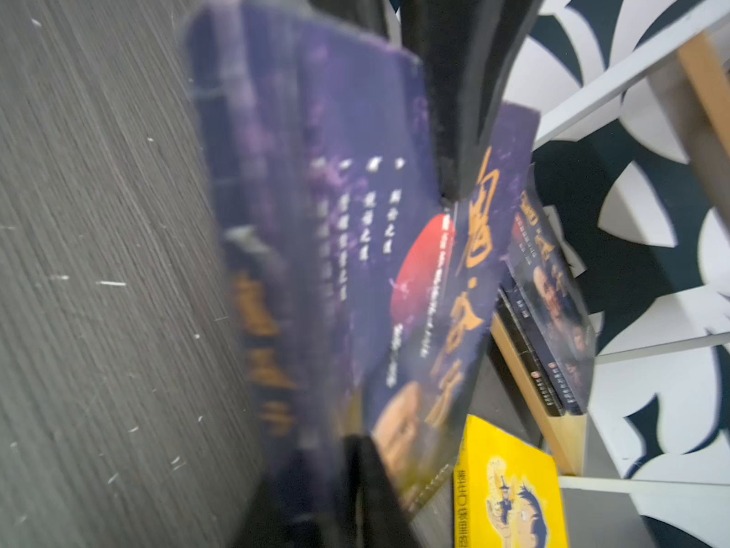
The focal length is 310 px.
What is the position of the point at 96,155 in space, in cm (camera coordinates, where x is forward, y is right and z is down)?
(13.9, -13.2, -5.5)

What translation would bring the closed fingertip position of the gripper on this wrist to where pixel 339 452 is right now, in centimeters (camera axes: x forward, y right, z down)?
(-2.3, 0.5, -1.3)

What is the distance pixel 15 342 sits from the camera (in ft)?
0.328

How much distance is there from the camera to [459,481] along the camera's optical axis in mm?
235

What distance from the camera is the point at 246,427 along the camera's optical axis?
0.484 ft

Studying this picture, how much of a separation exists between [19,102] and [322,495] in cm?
19.6

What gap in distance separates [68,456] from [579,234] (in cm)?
59.7

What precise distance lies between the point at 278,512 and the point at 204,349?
103 millimetres

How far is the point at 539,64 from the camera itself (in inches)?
18.38

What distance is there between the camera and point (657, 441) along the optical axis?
52.0 cm

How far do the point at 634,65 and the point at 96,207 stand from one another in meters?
0.305

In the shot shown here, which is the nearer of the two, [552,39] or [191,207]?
[191,207]

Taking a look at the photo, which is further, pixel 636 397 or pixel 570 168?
pixel 636 397

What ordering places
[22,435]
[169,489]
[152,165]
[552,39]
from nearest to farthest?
[22,435] → [169,489] → [152,165] → [552,39]

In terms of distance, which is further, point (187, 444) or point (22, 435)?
point (187, 444)

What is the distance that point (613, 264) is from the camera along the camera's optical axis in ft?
1.601

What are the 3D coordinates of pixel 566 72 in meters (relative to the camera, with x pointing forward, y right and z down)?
(0.456, 0.273, -0.259)

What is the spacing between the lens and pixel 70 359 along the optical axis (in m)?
0.109

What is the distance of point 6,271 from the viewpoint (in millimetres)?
104

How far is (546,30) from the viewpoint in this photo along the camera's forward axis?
45.2 cm

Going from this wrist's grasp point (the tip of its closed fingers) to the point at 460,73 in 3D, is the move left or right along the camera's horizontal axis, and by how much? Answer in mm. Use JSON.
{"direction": "right", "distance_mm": 30}

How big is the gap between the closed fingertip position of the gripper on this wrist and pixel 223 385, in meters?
0.080

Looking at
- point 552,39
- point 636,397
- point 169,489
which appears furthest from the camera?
point 636,397

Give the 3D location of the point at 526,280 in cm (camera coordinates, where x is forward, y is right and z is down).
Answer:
(30.2, 14.8, 0.6)

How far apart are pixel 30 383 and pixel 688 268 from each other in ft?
2.126

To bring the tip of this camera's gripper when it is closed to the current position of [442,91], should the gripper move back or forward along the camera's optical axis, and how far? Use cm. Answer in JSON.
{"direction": "back", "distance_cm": 2.2}

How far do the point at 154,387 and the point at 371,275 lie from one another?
0.116m
